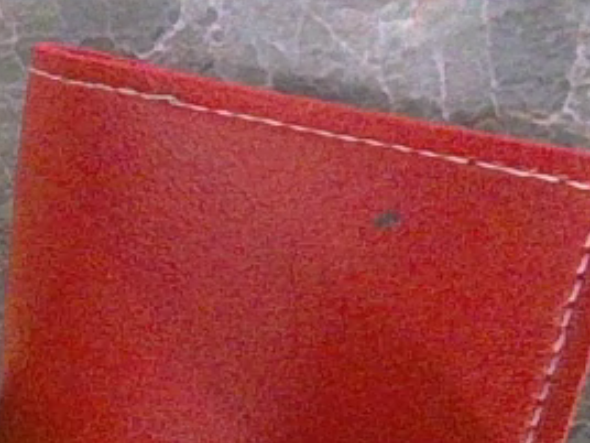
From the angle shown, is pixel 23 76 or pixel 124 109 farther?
pixel 23 76

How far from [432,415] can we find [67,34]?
72 millimetres

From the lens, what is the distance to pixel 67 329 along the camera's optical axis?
0.362 feet

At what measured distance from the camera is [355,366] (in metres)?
0.103

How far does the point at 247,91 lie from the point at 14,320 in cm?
4.5

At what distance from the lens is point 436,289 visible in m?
0.100

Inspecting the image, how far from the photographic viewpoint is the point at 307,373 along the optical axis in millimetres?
104

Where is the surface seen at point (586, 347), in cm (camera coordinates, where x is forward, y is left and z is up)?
(9.8, -3.2, -1.4)

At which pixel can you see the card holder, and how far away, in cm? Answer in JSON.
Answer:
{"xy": [309, 316], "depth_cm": 10.3}

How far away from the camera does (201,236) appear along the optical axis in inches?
4.10

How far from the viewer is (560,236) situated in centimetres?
9.7

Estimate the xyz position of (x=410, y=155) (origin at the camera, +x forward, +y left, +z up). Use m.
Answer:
(0.100, -0.013, 0.007)

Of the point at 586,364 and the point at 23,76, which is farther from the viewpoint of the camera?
the point at 23,76

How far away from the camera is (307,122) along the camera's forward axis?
0.333 feet

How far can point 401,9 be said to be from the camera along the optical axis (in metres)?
0.107

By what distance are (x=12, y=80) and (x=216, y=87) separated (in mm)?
40

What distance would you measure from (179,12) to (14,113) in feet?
0.101

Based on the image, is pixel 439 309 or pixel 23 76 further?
pixel 23 76
